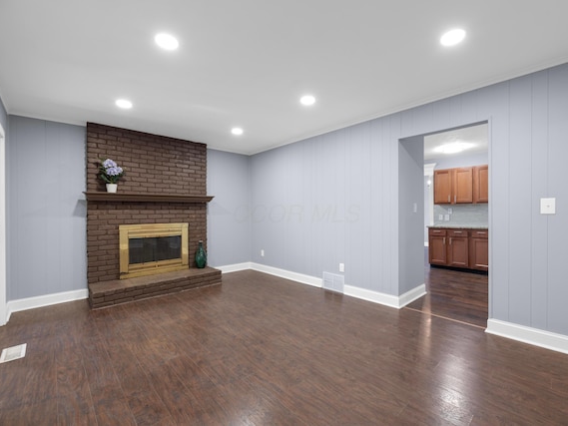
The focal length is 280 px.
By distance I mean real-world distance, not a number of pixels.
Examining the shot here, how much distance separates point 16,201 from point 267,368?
3872mm

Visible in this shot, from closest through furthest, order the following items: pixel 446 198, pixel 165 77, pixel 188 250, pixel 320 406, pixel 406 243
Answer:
1. pixel 320 406
2. pixel 165 77
3. pixel 406 243
4. pixel 188 250
5. pixel 446 198

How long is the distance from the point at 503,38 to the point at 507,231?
1682 mm

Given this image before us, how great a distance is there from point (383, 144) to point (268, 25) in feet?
7.27

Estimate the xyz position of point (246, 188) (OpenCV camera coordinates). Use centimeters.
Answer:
(-80, -54, 599)

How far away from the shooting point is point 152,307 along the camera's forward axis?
12.0ft

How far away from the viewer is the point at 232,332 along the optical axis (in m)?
2.86

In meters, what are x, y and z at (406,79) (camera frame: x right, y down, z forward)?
(1.21, -1.32, 2.67)

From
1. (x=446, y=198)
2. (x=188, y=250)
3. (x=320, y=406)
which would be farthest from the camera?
(x=446, y=198)

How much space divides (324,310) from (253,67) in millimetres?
2798

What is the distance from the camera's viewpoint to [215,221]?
5.55 metres

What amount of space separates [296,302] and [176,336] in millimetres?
1562

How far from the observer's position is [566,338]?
2.25m

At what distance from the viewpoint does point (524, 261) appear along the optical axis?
248 cm

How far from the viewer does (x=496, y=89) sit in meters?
2.63

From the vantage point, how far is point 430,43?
2.08 meters

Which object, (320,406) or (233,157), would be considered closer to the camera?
(320,406)

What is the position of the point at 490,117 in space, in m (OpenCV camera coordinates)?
(2.07, -0.96, 2.67)

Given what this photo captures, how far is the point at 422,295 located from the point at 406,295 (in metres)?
0.52

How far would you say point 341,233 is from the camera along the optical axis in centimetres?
416

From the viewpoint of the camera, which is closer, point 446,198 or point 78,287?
point 78,287

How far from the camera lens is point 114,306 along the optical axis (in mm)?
3731

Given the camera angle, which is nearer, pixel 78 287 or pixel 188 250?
pixel 78 287
